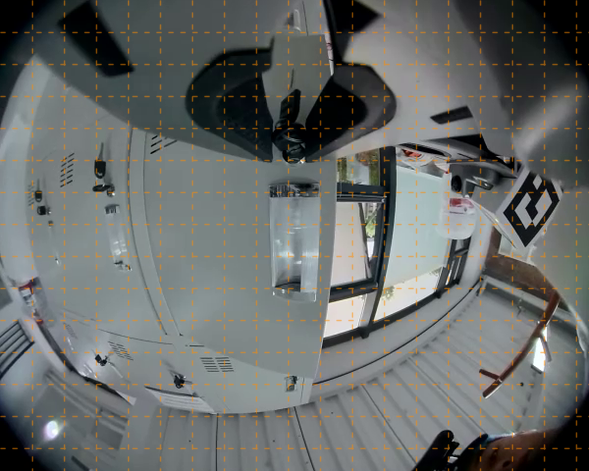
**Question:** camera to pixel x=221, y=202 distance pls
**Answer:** ~18.7 cm.

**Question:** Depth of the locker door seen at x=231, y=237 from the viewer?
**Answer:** ~20.1 cm.

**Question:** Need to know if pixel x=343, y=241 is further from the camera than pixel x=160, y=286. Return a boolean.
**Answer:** True

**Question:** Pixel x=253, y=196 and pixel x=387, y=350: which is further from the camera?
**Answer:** Pixel x=387, y=350.

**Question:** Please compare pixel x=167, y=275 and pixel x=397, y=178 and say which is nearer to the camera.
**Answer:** Pixel x=167, y=275.

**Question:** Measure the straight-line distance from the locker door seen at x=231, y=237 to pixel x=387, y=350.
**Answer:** ~200.5 cm.

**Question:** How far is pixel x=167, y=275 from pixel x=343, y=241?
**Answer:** ~123.0 cm.

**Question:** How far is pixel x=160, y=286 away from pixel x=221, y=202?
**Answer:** ~17.5 cm.

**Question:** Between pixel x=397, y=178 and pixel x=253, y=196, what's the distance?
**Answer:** ~146.4 cm.

